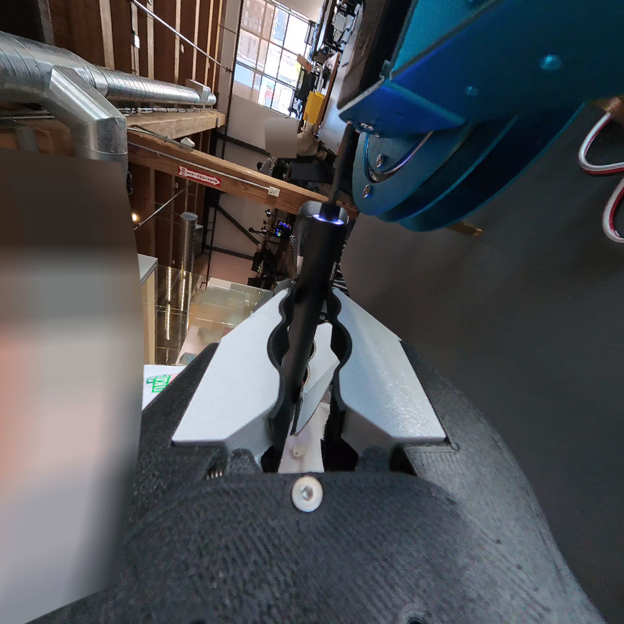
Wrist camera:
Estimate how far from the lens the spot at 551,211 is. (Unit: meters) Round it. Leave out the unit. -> 0.12
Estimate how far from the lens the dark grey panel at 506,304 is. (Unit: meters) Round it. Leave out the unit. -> 0.13
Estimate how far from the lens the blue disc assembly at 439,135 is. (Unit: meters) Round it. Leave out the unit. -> 0.09
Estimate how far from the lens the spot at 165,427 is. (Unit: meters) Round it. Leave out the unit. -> 0.07
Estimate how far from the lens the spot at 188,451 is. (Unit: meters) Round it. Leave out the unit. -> 0.06
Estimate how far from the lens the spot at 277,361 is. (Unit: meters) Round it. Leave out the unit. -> 0.11
